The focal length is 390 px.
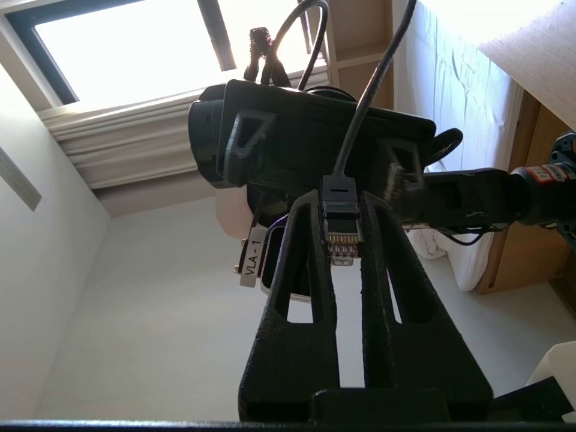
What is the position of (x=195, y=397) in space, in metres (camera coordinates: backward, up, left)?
(-1.931, -0.896, 0.453)

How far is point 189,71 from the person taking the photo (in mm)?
2687

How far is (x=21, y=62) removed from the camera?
2538 millimetres

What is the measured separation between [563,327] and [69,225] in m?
2.93

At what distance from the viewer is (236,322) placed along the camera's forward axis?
2203mm

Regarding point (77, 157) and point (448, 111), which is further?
point (77, 157)

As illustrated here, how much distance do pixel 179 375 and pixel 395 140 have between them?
2.12 m

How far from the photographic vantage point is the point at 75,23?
2513mm

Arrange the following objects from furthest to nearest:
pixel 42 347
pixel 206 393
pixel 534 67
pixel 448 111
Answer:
pixel 42 347, pixel 206 393, pixel 448 111, pixel 534 67

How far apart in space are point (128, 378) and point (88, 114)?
1.72m

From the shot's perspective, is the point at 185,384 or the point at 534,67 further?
the point at 185,384

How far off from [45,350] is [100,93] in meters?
1.72

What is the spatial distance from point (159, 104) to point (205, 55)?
0.45 m

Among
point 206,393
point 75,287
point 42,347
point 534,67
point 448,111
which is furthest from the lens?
point 75,287

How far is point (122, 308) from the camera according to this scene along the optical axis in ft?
8.04

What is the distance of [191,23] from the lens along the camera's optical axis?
2.50 metres

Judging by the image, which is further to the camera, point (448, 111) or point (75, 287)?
point (75, 287)

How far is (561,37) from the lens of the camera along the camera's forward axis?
1.496 ft

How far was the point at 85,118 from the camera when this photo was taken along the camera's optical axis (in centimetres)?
266.1

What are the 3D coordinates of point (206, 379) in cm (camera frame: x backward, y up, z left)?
(-199.0, -83.2, 41.5)

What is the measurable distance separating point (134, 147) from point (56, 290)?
1.06 metres

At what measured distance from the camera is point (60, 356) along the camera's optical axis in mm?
2289

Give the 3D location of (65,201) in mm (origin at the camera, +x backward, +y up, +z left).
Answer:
(-2696, 100, 1502)
